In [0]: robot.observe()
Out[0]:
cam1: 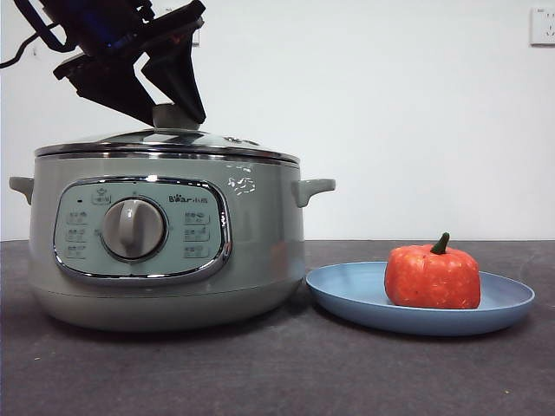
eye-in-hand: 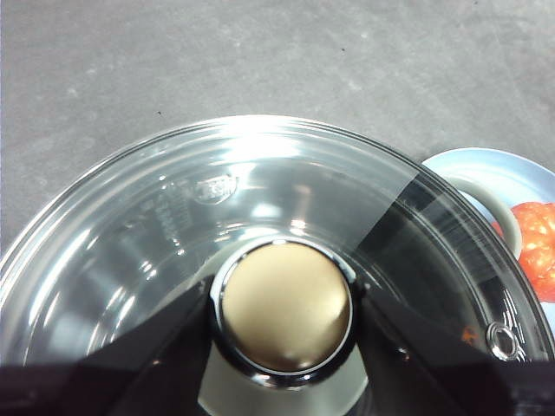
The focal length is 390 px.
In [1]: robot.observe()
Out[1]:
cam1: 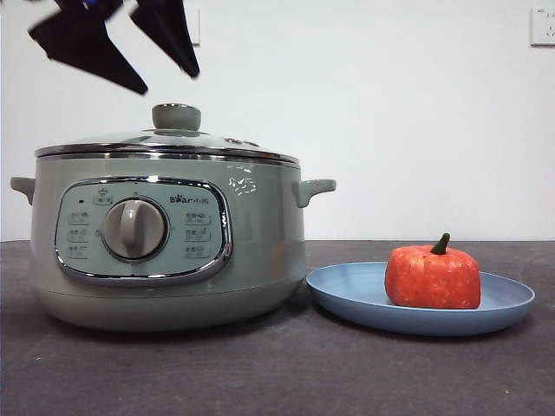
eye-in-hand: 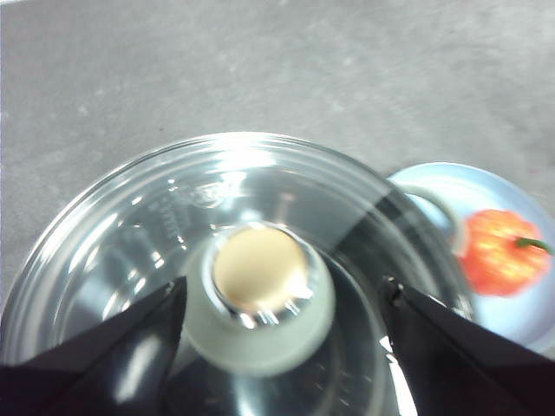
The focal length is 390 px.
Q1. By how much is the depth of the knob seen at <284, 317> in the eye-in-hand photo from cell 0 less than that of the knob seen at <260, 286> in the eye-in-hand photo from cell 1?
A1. 39 millimeters

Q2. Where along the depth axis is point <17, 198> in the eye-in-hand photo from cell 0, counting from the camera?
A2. 334 millimeters

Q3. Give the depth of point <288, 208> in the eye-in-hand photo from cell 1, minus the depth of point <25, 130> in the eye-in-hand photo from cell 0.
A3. -84 millimeters

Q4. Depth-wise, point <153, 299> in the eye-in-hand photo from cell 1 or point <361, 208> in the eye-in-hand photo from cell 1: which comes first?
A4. point <153, 299> in the eye-in-hand photo from cell 1

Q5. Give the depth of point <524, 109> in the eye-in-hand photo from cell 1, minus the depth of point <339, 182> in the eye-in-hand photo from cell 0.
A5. 286 millimeters

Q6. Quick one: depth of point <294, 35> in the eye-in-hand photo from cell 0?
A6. 465 millimeters

